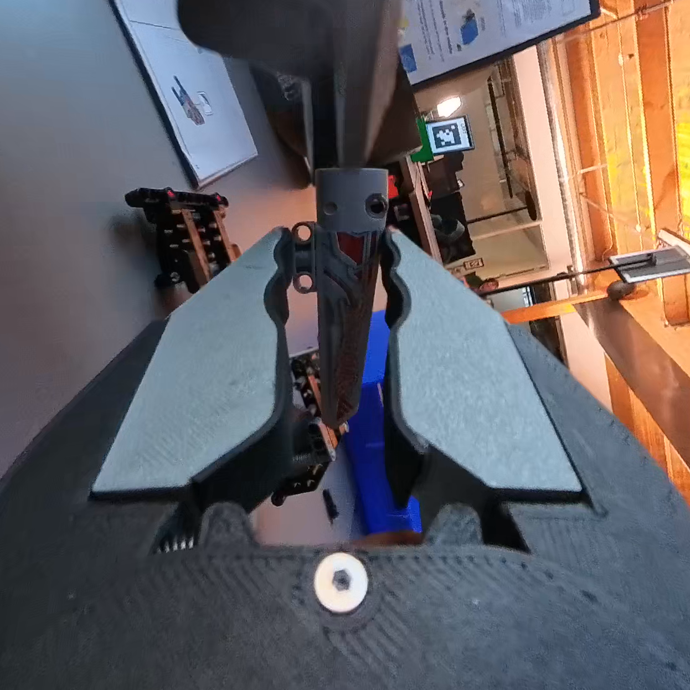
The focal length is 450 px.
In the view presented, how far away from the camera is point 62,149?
0.18 meters

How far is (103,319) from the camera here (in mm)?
191

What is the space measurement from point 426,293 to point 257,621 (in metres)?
0.07

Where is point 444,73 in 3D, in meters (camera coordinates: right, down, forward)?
(0.126, -0.354, 0.526)

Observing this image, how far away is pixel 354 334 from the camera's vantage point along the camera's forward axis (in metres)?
0.15

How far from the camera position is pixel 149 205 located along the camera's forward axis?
0.690ft

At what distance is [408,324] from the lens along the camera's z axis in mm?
96

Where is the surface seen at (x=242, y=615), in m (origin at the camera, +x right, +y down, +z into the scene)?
(-0.011, 0.027, 0.052)

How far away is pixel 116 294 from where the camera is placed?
19.9 centimetres

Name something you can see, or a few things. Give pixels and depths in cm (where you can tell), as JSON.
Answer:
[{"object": "instruction booklet", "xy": [164, 20]}, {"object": "grey lego panel", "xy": [342, 325], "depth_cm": 15.0}]

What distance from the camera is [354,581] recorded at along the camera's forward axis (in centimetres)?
5.7

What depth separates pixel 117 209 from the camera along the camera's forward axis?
205 millimetres
